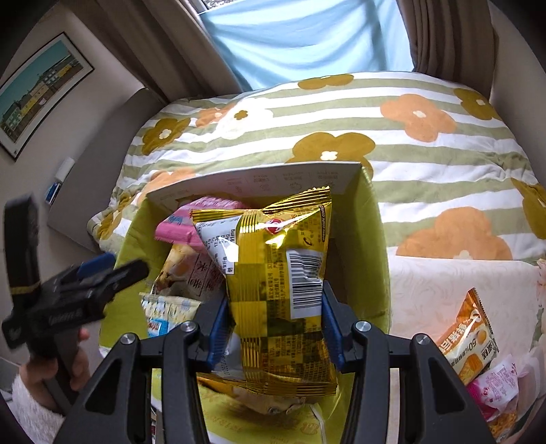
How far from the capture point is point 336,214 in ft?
0.726

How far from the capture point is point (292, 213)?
0.114 m

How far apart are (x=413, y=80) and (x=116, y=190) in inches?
60.87

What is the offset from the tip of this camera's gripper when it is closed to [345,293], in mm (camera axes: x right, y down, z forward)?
(81, 31, 93)

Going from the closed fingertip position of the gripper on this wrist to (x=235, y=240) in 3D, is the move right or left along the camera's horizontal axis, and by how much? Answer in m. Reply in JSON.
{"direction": "left", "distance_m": 0.020}

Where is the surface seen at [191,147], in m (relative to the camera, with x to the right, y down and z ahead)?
(-0.373, -0.395, 0.854)

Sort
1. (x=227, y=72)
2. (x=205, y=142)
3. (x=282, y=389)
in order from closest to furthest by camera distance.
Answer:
(x=282, y=389) → (x=205, y=142) → (x=227, y=72)

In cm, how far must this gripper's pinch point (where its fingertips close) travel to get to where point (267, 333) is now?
3.6

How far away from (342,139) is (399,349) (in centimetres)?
64.4

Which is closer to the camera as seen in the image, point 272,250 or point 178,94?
point 272,250

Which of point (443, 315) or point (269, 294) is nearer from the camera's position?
point (269, 294)

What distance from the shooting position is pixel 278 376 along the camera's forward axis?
0.311ft

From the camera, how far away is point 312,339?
0.096 meters

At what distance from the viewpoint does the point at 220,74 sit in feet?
3.315

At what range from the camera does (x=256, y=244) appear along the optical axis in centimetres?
10.2

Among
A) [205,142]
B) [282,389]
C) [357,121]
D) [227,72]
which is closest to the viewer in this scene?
[282,389]

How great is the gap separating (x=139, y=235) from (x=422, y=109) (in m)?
0.906

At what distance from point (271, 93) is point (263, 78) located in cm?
42.5

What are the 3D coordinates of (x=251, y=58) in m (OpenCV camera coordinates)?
(-0.137, -1.084, 0.961)

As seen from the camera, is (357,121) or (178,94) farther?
(178,94)

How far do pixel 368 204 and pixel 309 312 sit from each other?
0.101 meters

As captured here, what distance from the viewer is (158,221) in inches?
11.77

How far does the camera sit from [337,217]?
8.77 inches

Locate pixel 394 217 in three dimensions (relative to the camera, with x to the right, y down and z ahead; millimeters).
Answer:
(280, -38, 425)

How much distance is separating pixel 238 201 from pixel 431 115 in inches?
29.86

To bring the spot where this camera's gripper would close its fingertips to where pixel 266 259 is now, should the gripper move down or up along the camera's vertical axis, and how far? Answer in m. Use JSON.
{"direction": "up", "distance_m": 0.025}

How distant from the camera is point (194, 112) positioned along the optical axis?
100.2cm
